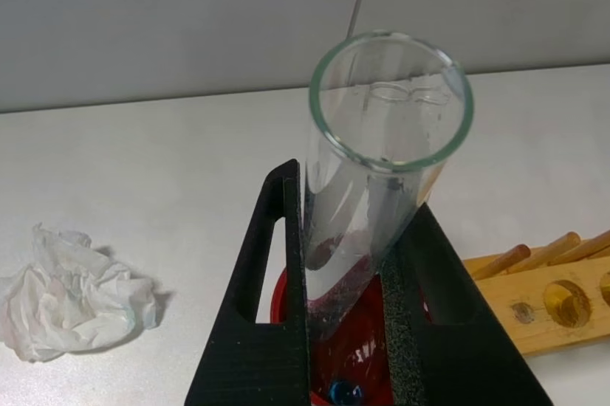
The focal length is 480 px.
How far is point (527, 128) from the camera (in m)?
0.377
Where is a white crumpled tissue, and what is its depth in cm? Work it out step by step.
Position in the image: (66, 294)
Edges: (37, 361), (107, 256)
Apparent size = √((107 − 37)² + (361 − 256)²) = 126 px
Physical size ≈ 7.2 cm
Distance from the camera = focal length × physical size / apparent size = 480 × 7.2 / 126 = 27.4 cm
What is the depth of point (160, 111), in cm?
35.0
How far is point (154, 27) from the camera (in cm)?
29.6
